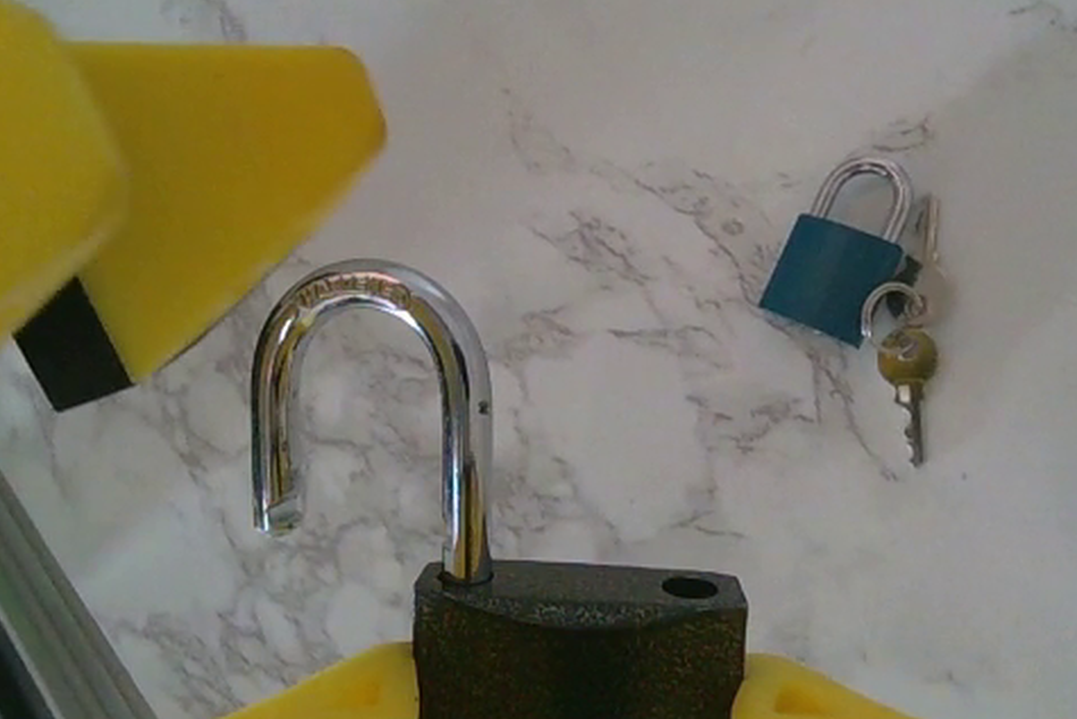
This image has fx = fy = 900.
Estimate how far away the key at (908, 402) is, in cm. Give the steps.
Actual span ≈ 2.6 cm
Edges: (908, 327), (908, 443)
Apparent span = 443 − 327 = 116 px
Distance from the camera = focal length × actual span / apparent span = 900 × 2.6 / 116 = 20.2 cm
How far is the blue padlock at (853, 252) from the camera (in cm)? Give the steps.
Actual span ≈ 4.3 cm
Edges: (817, 331), (895, 162)
Apparent span = √((895 − 817)² + (331 − 162)²) = 186 px
Distance from the camera = focal length × actual span / apparent span = 900 × 4.3 / 186 = 20.8 cm
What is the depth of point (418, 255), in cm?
27.2
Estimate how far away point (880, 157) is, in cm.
20.9
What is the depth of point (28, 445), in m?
0.357
